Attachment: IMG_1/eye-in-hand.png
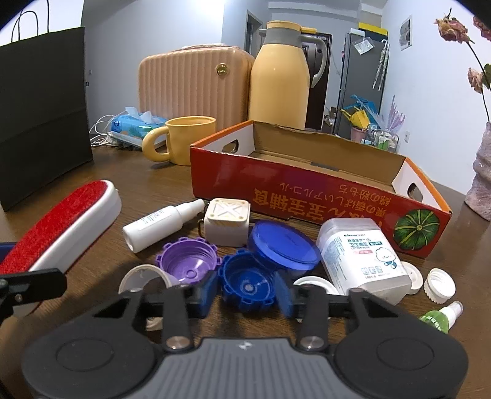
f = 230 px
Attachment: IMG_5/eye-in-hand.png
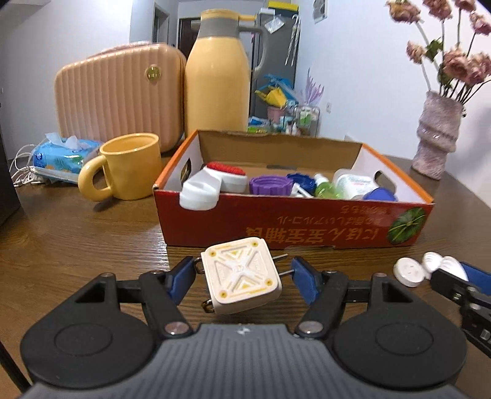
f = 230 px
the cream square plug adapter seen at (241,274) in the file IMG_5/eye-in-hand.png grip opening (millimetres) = 41
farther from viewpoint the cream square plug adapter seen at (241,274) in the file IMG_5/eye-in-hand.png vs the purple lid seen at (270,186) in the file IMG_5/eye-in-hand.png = purple lid
